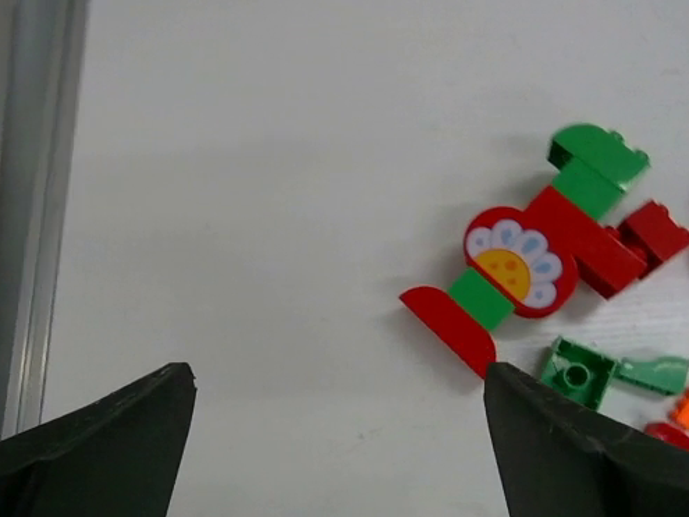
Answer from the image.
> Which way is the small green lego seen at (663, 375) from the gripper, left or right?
right
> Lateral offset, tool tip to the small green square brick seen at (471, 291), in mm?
65 mm right
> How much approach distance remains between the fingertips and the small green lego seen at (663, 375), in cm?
7 cm
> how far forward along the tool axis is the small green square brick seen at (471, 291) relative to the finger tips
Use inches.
4 in
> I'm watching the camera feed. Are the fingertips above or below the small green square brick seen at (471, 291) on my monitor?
below
